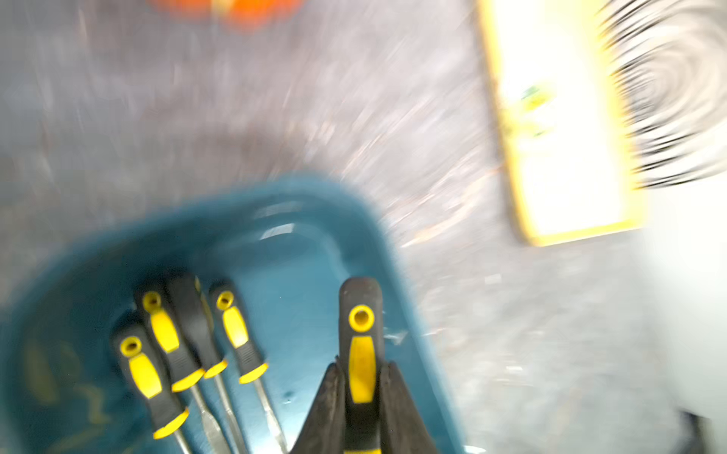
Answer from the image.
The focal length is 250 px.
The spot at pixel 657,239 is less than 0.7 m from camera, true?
Yes.
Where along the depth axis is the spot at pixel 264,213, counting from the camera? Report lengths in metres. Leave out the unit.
0.186
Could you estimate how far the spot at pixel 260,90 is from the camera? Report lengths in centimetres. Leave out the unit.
20.4
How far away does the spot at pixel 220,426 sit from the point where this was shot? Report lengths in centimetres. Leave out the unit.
16.1
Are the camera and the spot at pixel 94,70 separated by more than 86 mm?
Yes.
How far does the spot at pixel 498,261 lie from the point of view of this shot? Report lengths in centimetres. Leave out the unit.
29.0
